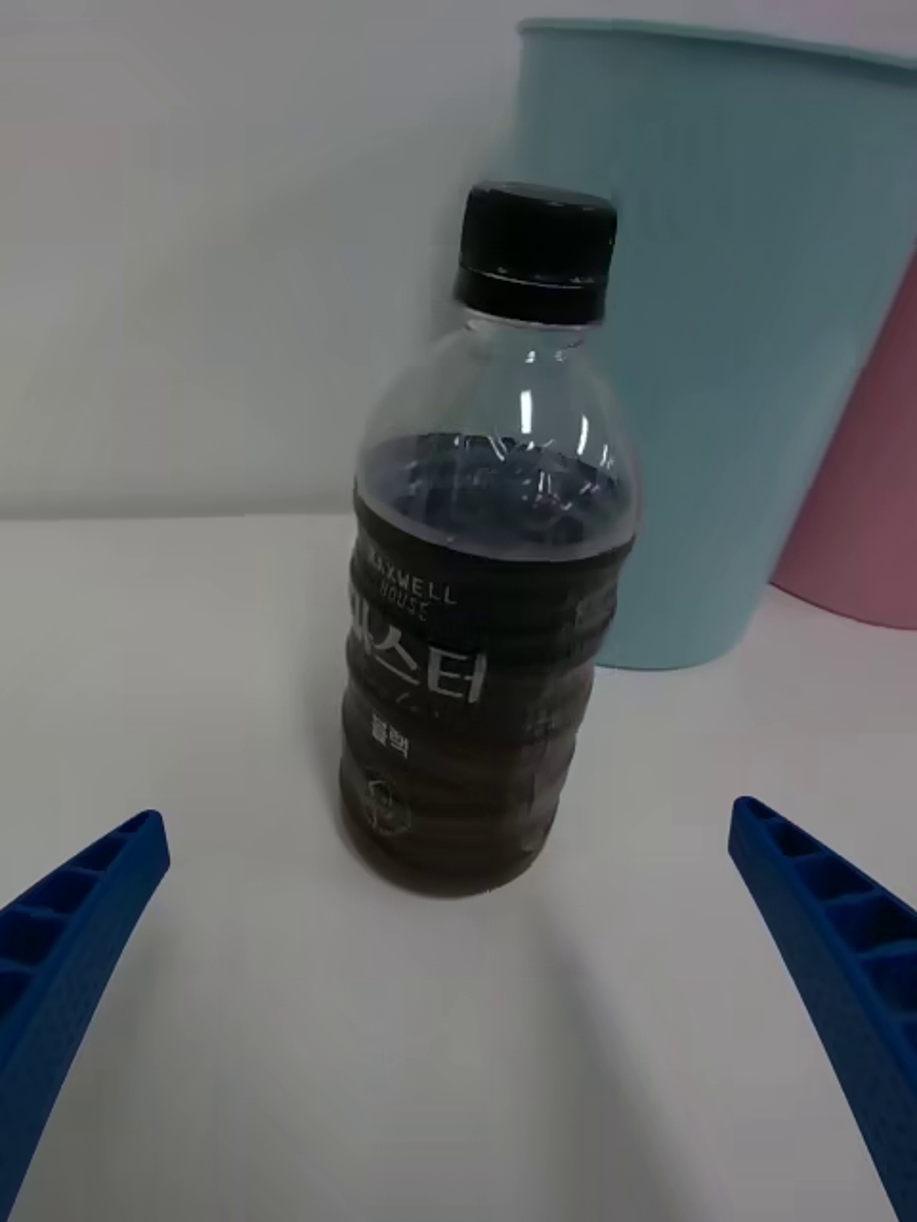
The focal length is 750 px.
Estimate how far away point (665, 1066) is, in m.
0.19
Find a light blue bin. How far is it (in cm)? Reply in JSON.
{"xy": [767, 323], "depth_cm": 25.2}
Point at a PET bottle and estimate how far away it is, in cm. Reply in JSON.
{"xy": [486, 573], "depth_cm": 15.8}
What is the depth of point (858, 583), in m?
0.39
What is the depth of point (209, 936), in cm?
20.6
